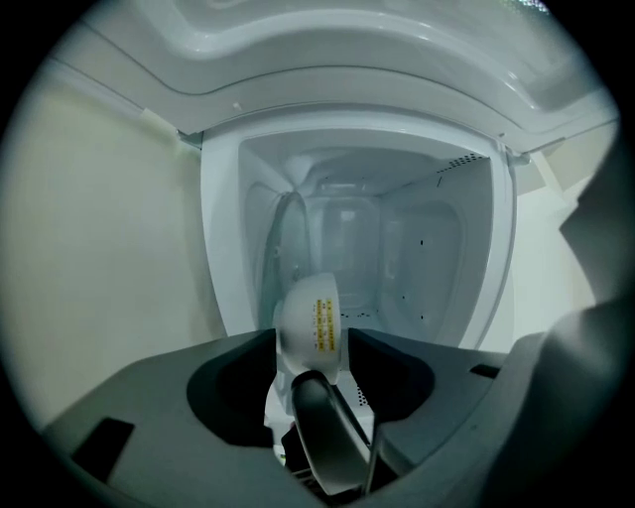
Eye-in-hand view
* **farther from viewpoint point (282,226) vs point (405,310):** point (405,310)
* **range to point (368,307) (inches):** 13.8
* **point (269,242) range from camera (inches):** 4.7
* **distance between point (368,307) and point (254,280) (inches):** 12.9
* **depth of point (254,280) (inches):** 3.8
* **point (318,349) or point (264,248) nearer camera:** point (318,349)
